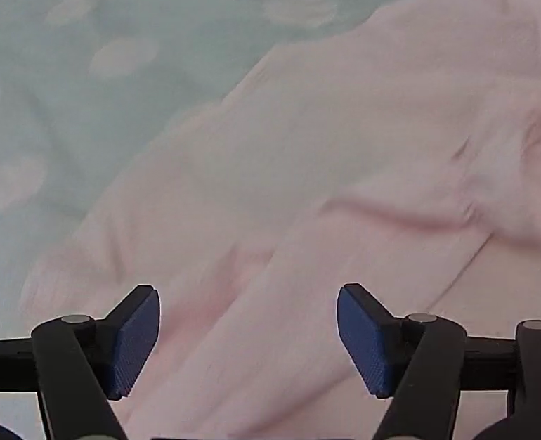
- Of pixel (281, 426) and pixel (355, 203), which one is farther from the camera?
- Pixel (355, 203)
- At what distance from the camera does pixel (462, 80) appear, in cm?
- 41.5 cm
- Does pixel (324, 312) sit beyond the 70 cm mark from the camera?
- No
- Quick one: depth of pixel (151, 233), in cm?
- 38.6 cm
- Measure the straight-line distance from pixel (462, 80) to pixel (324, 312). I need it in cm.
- 23.2 cm
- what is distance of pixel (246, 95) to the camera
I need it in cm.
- 44.4 cm
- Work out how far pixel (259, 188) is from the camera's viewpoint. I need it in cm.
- 39.2 cm
